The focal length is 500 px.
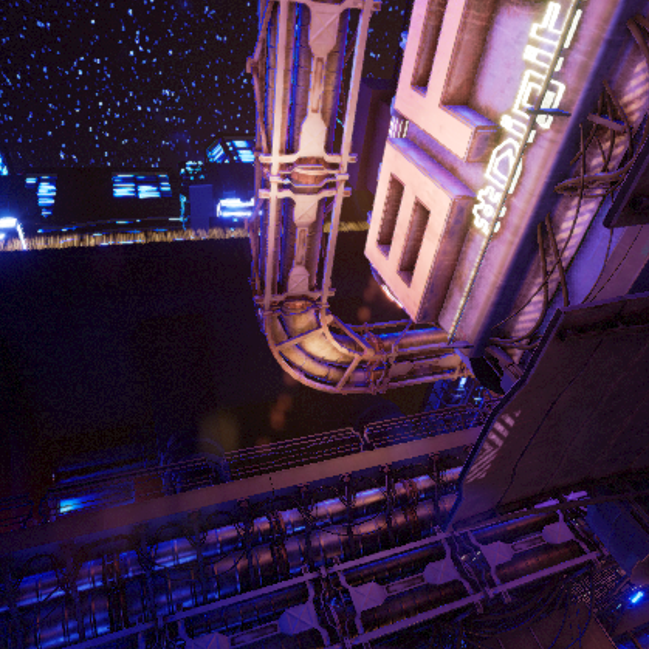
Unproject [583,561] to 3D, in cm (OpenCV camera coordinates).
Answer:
(915, 840, 1707)

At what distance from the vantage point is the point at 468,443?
18229mm

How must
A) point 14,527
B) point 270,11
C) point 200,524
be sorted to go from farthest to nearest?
point 14,527
point 200,524
point 270,11

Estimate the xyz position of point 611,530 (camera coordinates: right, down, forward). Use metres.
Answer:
(5.66, 4.08, 9.54)

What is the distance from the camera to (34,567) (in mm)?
14330

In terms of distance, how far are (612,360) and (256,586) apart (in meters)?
14.0

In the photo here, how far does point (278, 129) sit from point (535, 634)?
19937 mm

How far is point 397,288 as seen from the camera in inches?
512

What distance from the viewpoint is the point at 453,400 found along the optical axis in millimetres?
63091

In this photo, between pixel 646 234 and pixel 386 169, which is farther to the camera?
pixel 386 169

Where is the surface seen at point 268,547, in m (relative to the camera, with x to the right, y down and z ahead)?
(-1.86, 7.51, 16.41)

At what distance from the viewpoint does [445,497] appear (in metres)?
18.7

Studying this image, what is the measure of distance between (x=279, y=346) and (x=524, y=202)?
11.7 meters

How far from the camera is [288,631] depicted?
47.1ft

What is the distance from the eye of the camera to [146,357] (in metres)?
68.1

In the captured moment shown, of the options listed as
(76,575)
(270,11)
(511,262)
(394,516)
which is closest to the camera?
(511,262)

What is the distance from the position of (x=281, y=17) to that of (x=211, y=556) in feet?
50.0

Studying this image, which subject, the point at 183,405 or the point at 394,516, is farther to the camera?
the point at 183,405

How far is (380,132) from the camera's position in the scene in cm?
2027

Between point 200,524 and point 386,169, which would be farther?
point 200,524

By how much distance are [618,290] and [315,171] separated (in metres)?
9.55

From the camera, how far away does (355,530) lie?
56.6ft

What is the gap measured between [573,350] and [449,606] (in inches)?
531
